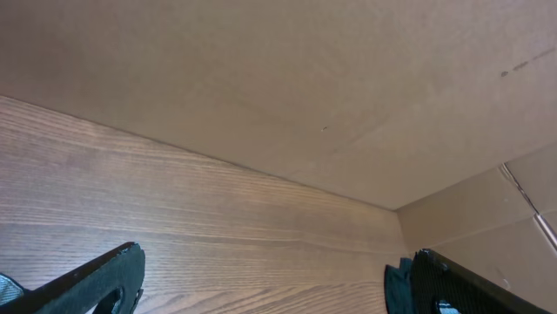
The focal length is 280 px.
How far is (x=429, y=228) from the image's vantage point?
1085mm

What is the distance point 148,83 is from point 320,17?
24.2cm

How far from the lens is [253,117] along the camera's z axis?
487 mm

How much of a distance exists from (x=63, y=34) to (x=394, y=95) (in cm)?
47.8

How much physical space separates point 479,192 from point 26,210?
3.988 ft

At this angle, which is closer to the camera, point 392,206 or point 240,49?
point 240,49

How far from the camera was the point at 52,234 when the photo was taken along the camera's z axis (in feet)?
1.157

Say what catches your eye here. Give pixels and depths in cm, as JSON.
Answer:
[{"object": "cardboard wall", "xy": [287, 71], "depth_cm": 40.2}]

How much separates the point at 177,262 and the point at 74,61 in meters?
0.317

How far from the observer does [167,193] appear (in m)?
0.485

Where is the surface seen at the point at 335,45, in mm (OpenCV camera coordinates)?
(74, -148, 373)

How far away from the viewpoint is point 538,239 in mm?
859

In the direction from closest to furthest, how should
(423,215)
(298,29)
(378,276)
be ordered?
(298,29), (378,276), (423,215)

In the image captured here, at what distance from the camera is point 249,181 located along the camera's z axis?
63.9 centimetres

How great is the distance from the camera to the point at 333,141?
0.604 m

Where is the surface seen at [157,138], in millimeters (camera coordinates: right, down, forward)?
(-217, -35, 501)

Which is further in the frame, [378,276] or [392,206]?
[392,206]

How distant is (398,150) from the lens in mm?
692
